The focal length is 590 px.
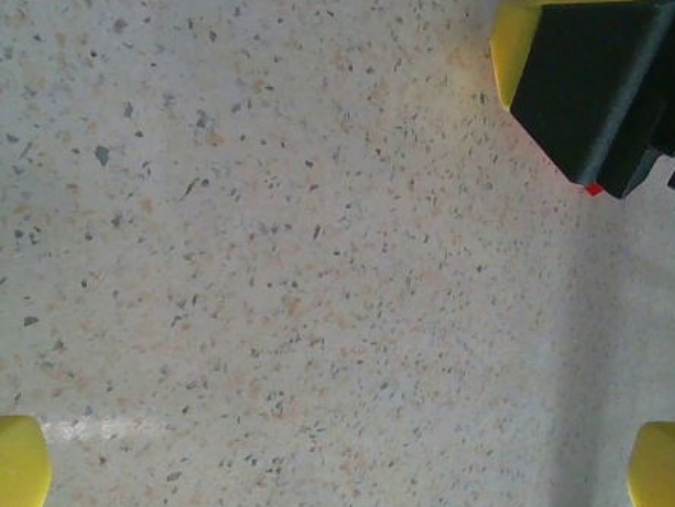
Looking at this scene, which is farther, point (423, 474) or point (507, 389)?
point (507, 389)

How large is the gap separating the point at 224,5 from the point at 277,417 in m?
0.12

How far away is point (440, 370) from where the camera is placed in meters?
0.26

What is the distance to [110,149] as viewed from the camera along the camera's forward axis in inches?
5.24

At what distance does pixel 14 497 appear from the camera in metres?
0.09

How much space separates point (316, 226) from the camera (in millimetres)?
185

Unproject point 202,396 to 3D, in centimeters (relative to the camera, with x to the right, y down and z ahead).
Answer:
(-3.8, 4.1, 16.9)

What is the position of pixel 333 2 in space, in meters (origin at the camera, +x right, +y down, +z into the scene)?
(-0.001, -0.073, 0.169)

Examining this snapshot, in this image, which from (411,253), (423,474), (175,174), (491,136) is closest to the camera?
(175,174)

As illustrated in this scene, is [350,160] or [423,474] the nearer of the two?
[350,160]

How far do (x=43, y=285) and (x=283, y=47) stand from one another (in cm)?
8.7

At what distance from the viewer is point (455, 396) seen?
27.3 centimetres

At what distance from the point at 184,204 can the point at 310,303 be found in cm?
5.9

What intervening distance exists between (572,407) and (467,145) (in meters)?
0.23

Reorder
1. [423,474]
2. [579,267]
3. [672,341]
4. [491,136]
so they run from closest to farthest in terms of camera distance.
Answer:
[491,136] → [423,474] → [579,267] → [672,341]

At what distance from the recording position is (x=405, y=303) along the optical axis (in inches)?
8.99

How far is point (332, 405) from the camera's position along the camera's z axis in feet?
0.69

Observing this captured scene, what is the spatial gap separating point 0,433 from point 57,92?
2.83 inches

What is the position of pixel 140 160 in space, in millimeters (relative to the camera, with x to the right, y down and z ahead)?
(-47, -22, 139)

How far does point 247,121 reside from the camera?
0.16m

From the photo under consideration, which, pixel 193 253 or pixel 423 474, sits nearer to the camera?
pixel 193 253

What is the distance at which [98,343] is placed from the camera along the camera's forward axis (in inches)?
5.60

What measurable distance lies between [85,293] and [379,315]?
0.11 metres
